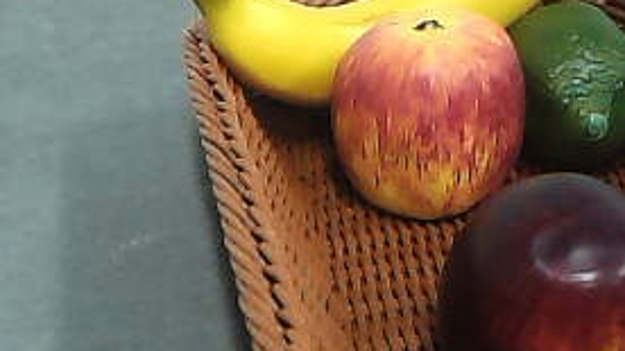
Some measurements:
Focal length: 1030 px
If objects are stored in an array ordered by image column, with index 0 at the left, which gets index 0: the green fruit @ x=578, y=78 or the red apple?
The red apple.
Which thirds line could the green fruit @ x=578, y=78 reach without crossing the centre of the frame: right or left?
Right.
